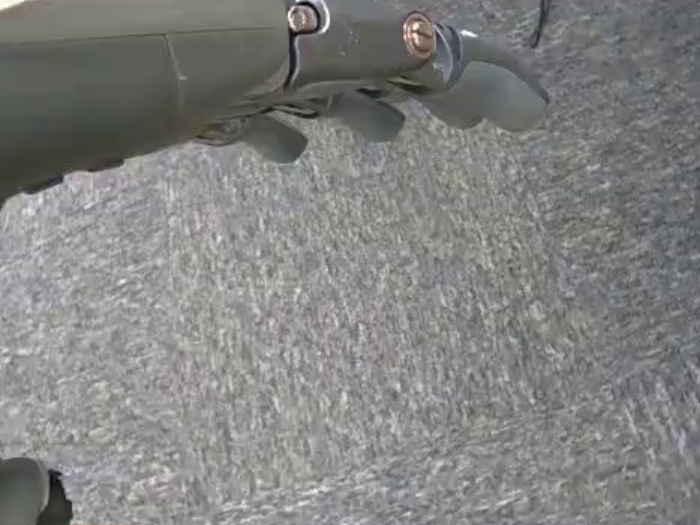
Find the carpet and give the pixel. (487, 351)
